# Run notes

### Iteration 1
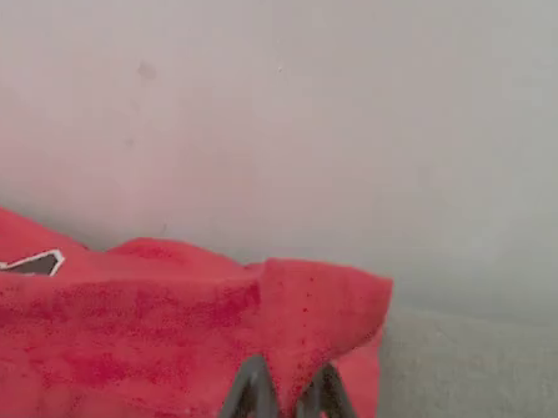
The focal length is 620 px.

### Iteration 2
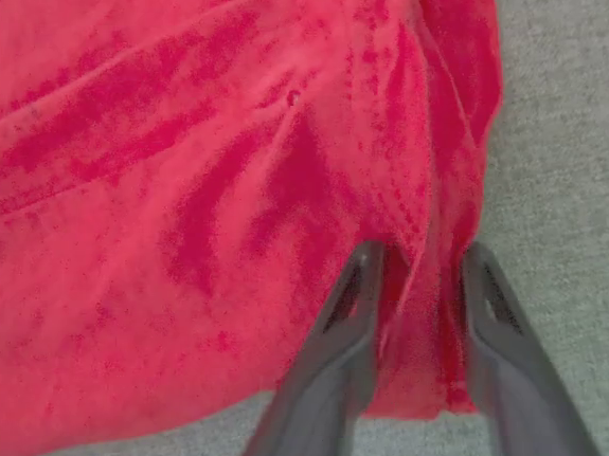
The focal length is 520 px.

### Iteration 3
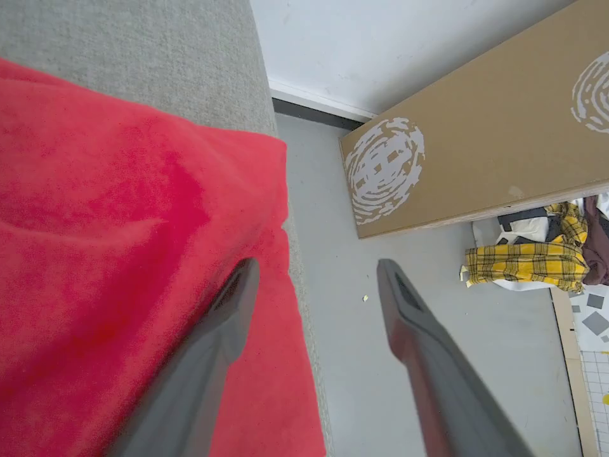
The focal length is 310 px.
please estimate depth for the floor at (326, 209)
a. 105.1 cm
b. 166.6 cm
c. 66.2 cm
c
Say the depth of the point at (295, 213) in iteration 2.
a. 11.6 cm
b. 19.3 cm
a
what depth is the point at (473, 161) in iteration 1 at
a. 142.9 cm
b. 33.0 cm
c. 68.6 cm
b
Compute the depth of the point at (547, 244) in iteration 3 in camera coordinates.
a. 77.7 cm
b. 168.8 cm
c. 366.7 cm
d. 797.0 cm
a
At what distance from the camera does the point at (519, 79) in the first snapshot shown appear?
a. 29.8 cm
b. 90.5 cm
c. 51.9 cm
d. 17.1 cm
a
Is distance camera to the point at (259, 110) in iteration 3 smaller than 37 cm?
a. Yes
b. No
a
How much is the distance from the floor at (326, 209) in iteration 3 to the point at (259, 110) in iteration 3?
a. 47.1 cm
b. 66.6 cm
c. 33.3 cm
a
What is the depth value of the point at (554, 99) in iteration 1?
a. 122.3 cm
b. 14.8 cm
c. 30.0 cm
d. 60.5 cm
c
